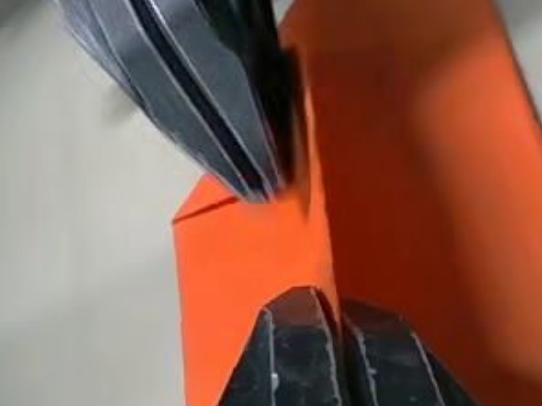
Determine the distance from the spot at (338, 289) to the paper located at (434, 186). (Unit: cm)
2.2 cm.
